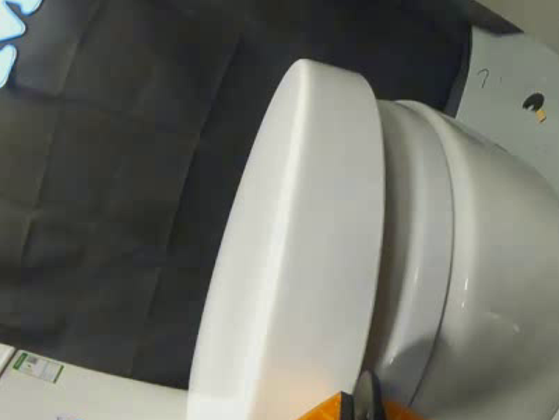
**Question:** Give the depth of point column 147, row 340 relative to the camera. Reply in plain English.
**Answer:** Relative to the camera, point column 147, row 340 sits at a depth of 108.2 cm.

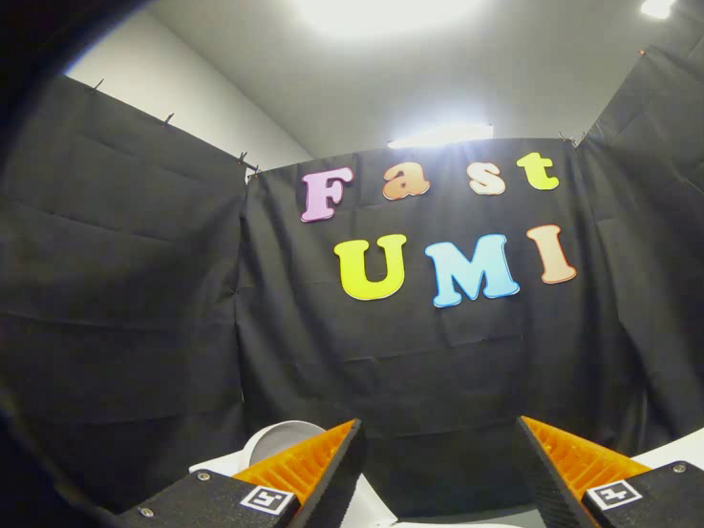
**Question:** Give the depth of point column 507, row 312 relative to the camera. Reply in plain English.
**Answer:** Relative to the camera, point column 507, row 312 sits at a depth of 107.5 cm.

